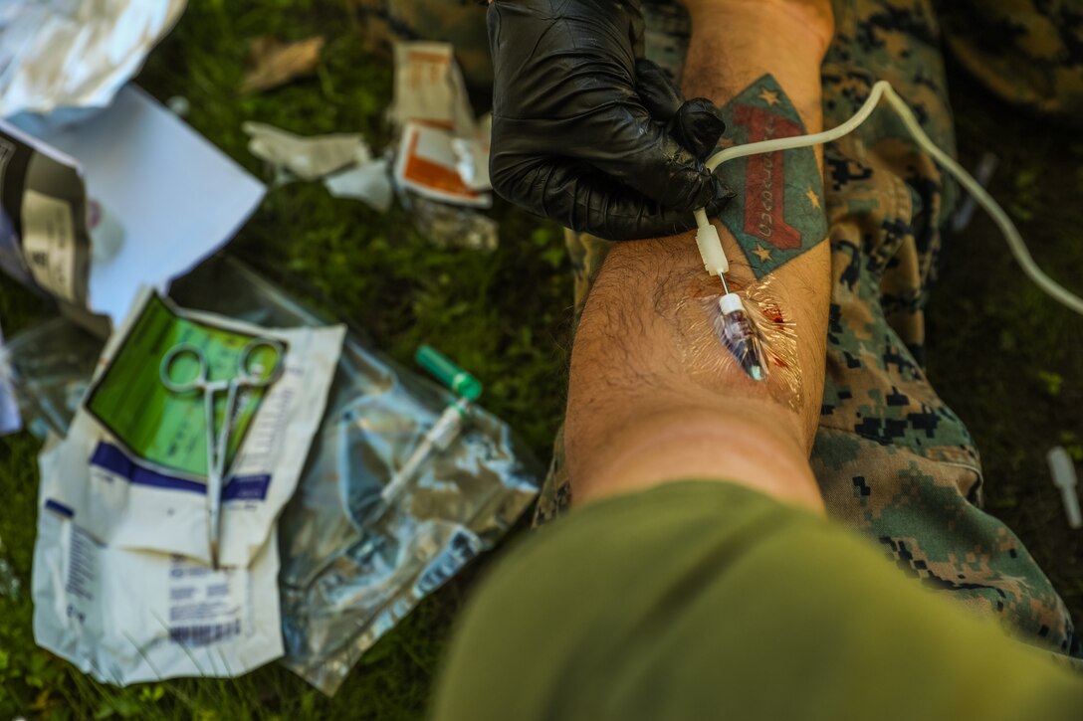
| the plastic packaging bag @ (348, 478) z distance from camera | 584 mm. |
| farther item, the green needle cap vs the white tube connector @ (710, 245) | The green needle cap. |
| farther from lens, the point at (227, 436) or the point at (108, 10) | The point at (108, 10). |
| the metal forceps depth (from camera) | 588 mm. |
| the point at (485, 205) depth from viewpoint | 656 mm. |
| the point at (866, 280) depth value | 482 mm. |
